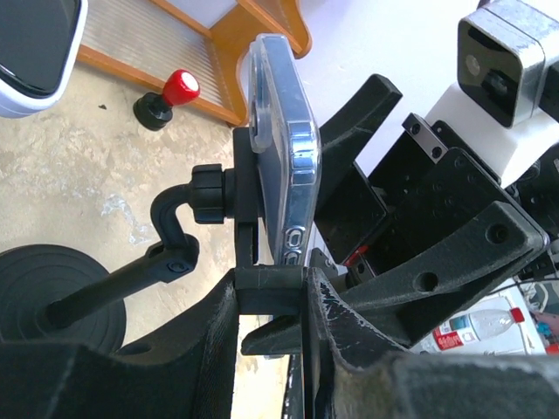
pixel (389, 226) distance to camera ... 7.9 inches
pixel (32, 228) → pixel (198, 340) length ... 10.9 inches
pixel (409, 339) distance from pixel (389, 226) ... 2.3 inches
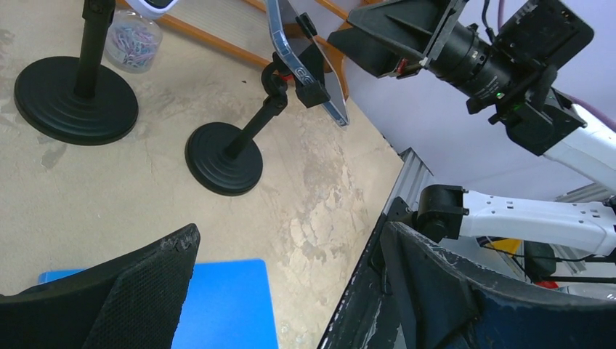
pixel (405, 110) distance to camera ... 30.2 inches
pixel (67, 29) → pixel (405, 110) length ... 25.8 inches
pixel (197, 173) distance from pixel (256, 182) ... 3.4 inches
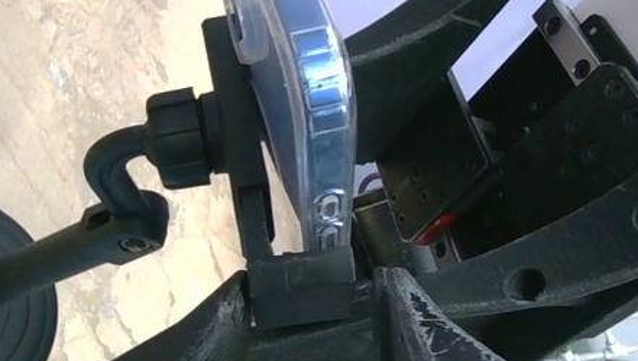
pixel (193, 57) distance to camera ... 20.8 inches
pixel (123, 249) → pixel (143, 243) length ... 0.3 inches
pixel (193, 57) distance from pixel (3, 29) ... 6.8 inches
